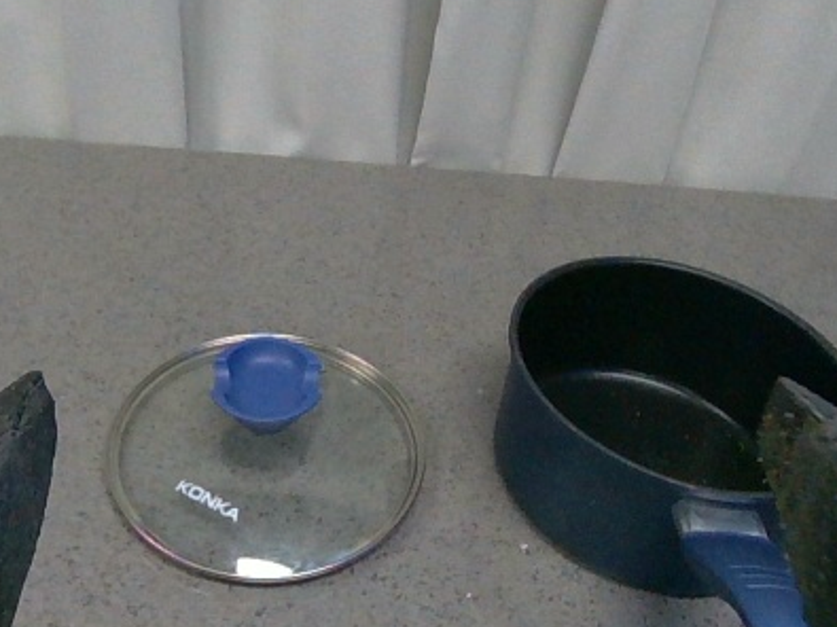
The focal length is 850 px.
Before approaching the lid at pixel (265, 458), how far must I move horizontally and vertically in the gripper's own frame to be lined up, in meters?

Left 0.041 meters and down 0.258 meters

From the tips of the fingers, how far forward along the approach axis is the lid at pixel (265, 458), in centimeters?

Approx. 25.9 centimeters

